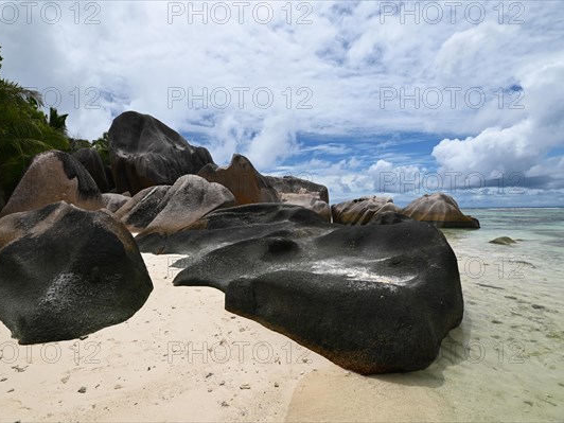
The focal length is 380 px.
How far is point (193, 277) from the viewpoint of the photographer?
15.2 feet

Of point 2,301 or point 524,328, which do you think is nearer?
point 2,301

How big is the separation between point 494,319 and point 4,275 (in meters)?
5.47

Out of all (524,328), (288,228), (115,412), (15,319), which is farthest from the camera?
(288,228)

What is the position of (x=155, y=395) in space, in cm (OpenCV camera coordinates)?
(-79, 115, 236)

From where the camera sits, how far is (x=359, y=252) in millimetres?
4662

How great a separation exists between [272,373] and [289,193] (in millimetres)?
20752

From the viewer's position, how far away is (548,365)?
3545 mm

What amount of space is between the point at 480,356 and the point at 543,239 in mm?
14248

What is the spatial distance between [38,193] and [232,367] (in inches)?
329

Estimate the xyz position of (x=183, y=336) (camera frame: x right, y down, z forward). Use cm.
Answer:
(-83, 106, 321)

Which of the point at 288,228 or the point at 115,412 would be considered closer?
the point at 115,412

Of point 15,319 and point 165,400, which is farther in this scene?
point 15,319

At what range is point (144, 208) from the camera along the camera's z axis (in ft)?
32.5

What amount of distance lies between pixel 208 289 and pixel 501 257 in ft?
27.9

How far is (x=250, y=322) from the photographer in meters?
3.54

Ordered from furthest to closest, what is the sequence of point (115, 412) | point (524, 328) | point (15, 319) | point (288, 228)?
point (288, 228)
point (524, 328)
point (15, 319)
point (115, 412)

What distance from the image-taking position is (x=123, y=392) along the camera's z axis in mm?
2367

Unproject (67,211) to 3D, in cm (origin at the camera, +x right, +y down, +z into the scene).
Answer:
(-240, 0, 419)

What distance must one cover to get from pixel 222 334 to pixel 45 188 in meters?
7.93

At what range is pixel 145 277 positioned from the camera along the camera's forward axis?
4.16 metres

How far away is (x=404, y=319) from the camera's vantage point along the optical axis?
302cm

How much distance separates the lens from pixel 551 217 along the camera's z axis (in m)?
33.3
